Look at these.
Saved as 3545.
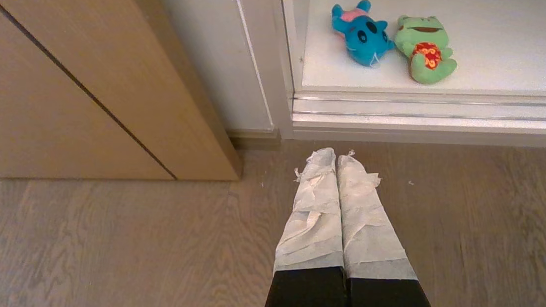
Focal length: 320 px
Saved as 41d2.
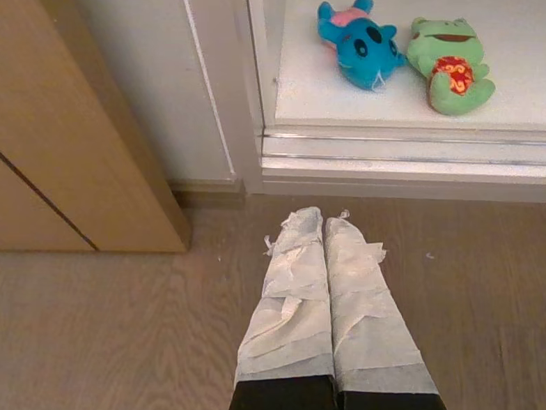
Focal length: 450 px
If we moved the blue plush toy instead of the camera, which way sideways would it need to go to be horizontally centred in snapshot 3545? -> Left.
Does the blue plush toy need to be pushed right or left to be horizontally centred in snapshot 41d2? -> Left.
